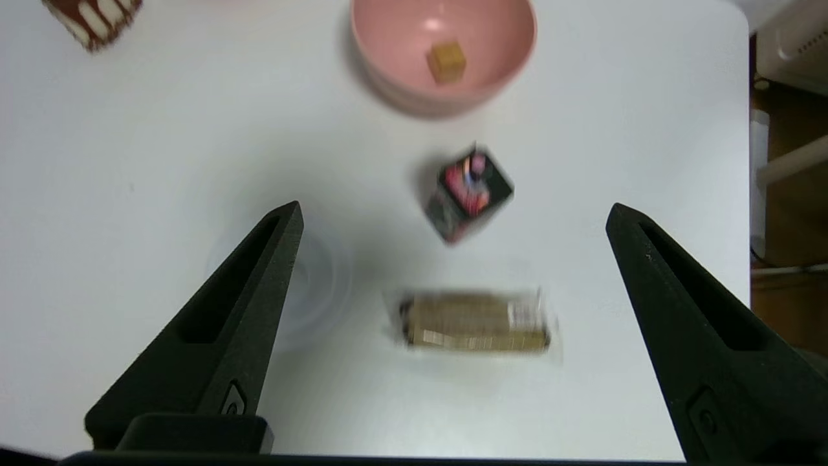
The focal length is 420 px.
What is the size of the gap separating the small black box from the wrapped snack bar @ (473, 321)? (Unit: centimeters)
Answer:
3.6 cm
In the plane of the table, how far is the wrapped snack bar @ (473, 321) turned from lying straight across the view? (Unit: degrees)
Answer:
0°
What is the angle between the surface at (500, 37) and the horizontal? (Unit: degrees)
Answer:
69°
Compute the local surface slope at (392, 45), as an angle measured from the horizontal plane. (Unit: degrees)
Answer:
36°
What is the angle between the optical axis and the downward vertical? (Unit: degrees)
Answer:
18°
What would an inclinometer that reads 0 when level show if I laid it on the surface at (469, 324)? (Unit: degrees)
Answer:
10°
